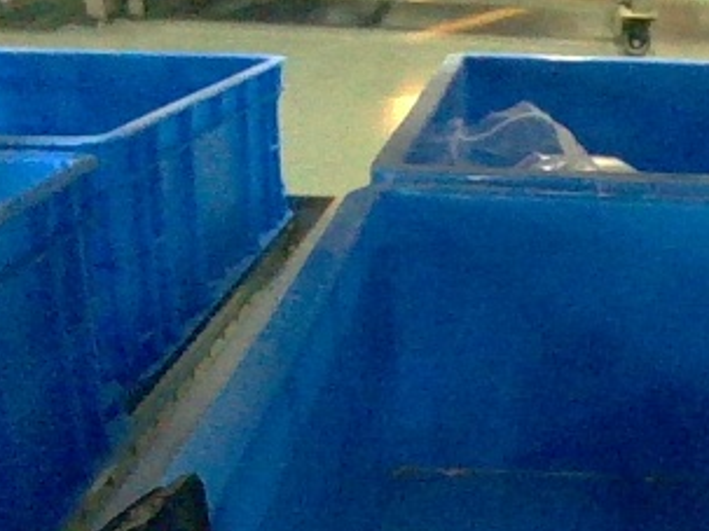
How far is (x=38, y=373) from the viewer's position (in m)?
0.473

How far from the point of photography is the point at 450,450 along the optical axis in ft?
1.630

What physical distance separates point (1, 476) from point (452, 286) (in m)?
0.219

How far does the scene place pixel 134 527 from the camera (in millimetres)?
89

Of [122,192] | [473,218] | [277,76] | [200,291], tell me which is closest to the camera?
[473,218]

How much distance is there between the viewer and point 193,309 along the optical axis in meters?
0.717

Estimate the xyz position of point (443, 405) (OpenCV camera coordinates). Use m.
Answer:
(0.046, 0.074, 0.491)

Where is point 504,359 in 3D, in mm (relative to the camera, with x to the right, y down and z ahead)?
(76, 48, 478)

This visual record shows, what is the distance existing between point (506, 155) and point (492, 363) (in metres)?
0.264

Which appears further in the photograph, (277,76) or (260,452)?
(277,76)

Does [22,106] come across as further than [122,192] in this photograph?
Yes

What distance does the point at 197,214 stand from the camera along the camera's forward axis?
726 millimetres

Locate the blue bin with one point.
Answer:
[682, 237]

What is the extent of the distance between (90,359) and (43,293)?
59 mm

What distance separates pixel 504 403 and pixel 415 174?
126mm

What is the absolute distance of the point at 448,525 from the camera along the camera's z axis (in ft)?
1.504

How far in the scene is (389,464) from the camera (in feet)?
1.614

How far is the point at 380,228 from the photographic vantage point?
46.0 centimetres
